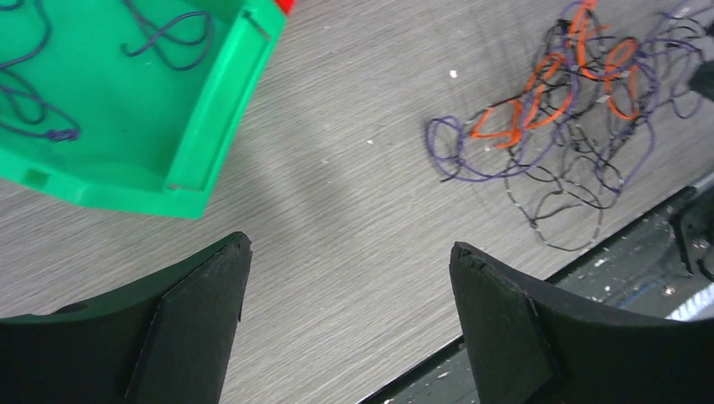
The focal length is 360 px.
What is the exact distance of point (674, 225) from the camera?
0.350 metres

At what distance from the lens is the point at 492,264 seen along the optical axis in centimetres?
10.3

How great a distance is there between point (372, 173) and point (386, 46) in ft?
0.285

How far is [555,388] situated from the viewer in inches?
2.69

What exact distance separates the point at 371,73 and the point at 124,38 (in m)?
0.147

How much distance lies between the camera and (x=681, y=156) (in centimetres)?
34.5

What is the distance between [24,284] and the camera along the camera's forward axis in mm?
202

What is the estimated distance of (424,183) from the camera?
10.55 inches

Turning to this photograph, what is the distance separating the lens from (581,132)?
30.5cm

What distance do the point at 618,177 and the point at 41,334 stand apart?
39.3 centimetres

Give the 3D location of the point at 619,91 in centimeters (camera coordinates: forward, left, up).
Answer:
(31.2, -22.7, 9.7)

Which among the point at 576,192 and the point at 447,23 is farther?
the point at 576,192

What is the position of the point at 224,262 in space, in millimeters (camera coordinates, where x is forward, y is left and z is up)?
(118, 43, -19)

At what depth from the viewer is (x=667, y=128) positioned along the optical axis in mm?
335

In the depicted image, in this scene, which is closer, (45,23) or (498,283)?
(498,283)

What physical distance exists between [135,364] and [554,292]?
0.090 metres
